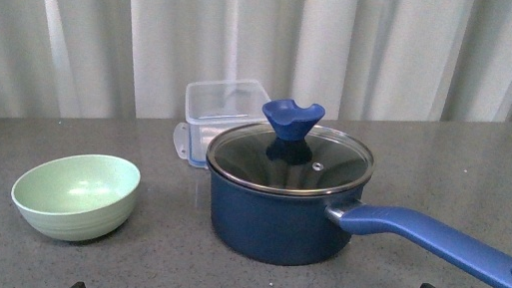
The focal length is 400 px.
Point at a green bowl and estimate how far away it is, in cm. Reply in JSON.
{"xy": [75, 198], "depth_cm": 48.6}
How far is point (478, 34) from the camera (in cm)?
71.1
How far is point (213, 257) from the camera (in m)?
0.408
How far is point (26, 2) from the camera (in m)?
0.678
